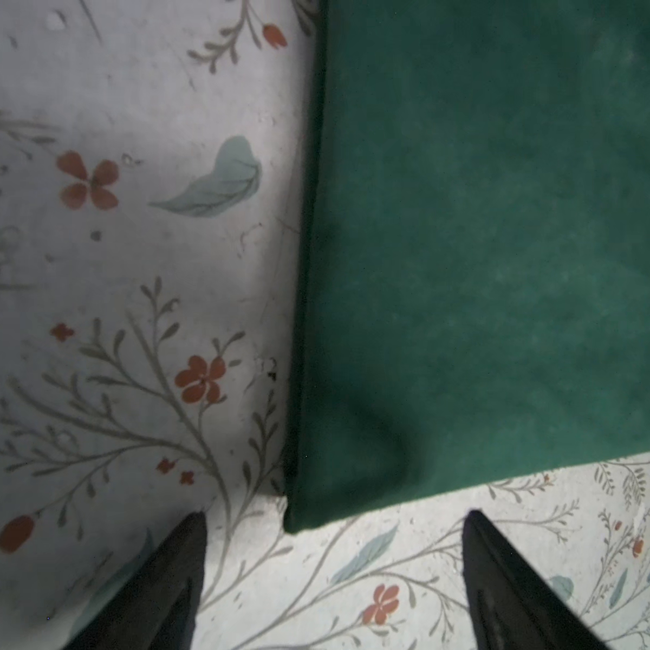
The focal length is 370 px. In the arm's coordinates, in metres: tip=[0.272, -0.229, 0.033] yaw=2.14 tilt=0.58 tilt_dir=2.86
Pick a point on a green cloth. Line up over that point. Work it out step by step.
Green cloth: at (543, 218)
Spot straight below the gripper: (309, 510)
Gap right in the picture ≈ 0.081 m
Gap up in the picture ≈ 0.082 m
Picture right, in the arm's axes = (cos(yaw), sin(yaw)) = (cos(2.14), sin(2.14)) = (-0.539, 0.842)
Picture up, in the arm's axes = (-sin(yaw), cos(yaw)) = (-0.842, -0.539)
Move = gap right * picture right + gap up * picture up = 0.081 * (-0.539, 0.842) + 0.082 * (-0.842, -0.539) = (-0.113, 0.024) m
Target = tip + move = (0.272, -0.229) + (-0.113, 0.024) = (0.159, -0.205) m
Distance to move = sqrt((-0.113)^2 + 0.024^2) = 0.116 m
Already lined up (within 0.02 m)? 0.116 >= 0.02, so no
